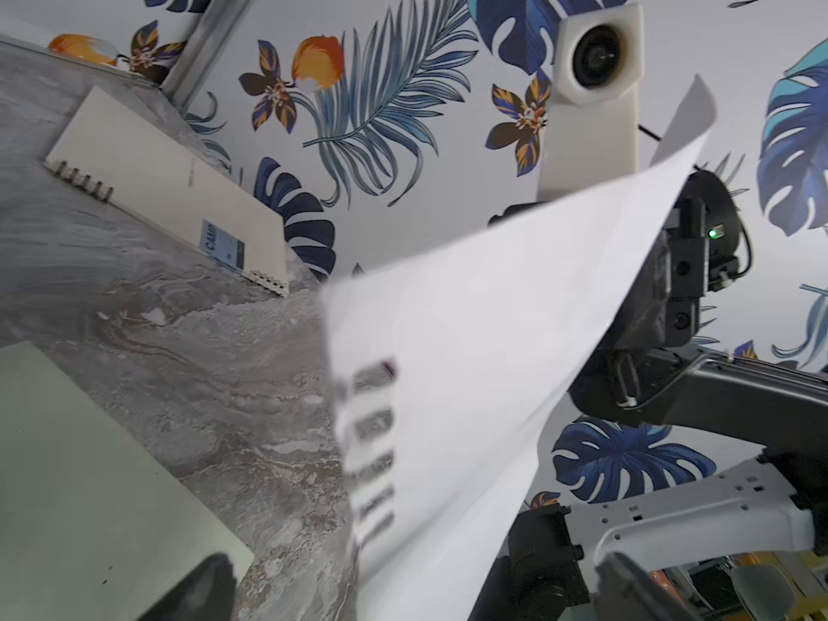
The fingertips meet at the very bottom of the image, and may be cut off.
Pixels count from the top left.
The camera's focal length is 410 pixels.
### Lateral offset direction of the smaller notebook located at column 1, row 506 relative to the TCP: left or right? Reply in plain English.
I'd say left.

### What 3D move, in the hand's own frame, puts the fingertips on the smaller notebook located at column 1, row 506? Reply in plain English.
It's 0.233 m left, 0.089 m down and 0.103 m forward.

